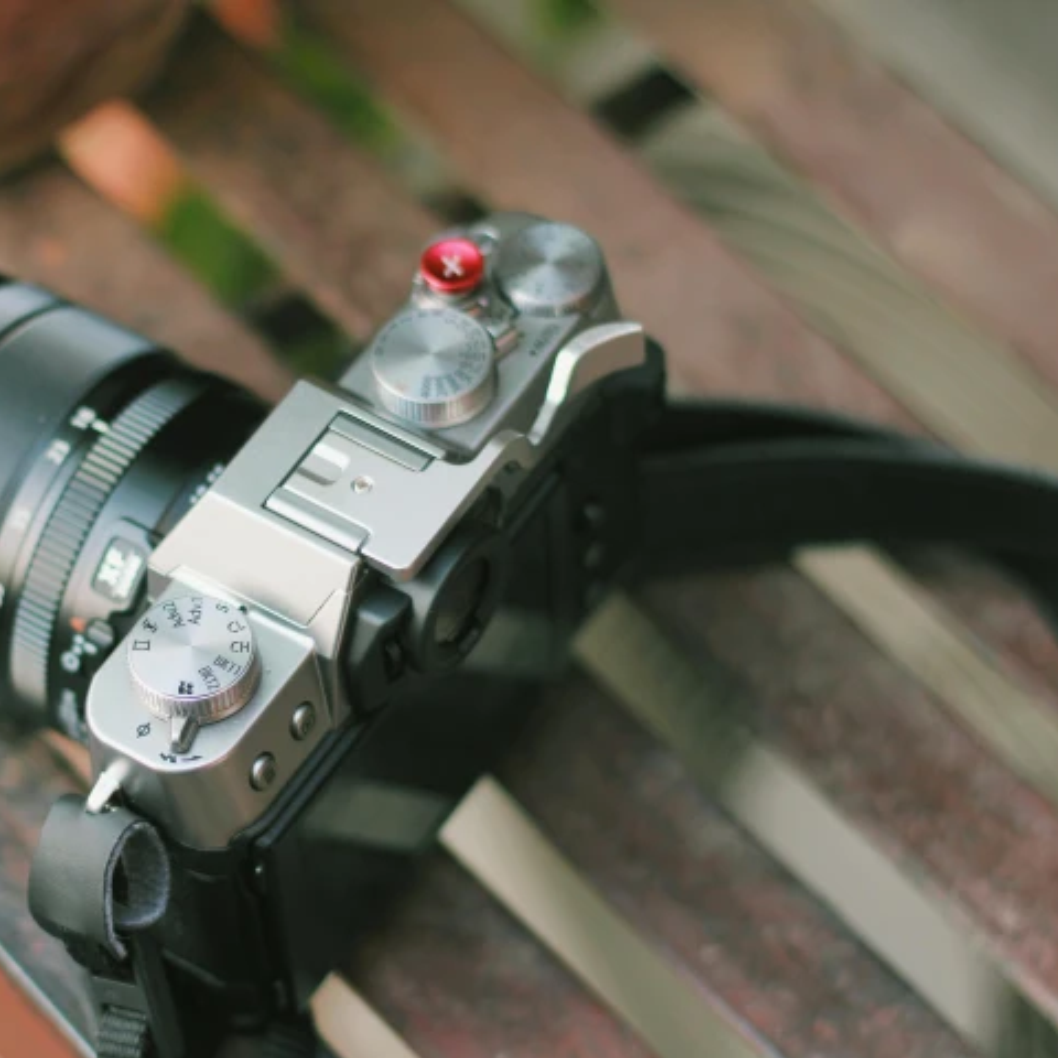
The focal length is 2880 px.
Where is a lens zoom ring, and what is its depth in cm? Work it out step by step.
Pixel: (80, 527)
Edge pixels: (12, 682), (168, 380)
Size in pixels = sqrt((168 - 12)^2 + (682 - 380)^2) = 340 px
True size: about 5.9 cm
Distance = focal length * true size / size in pixels = 2880 * 5.9 / 340 = 50.0 cm
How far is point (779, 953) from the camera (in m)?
0.520
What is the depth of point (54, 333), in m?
0.513
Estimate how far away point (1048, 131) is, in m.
0.667
